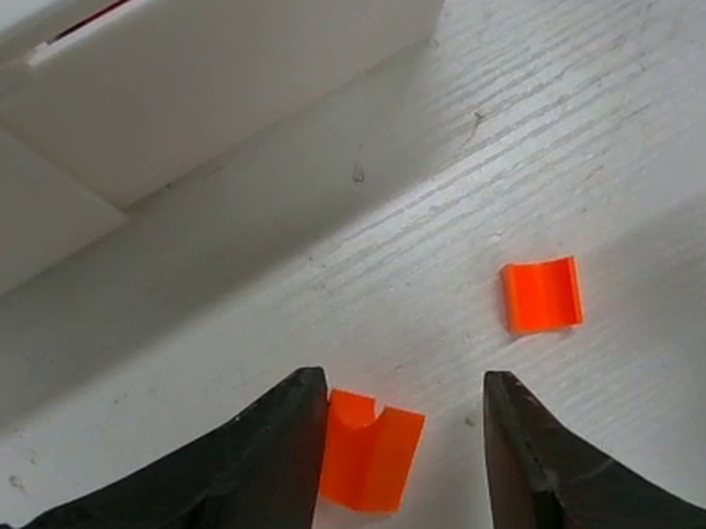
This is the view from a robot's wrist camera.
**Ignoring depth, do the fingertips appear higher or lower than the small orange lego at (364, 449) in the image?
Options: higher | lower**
higher

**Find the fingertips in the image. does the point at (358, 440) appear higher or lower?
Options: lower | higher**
lower

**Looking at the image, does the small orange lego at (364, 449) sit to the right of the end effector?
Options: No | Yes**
No

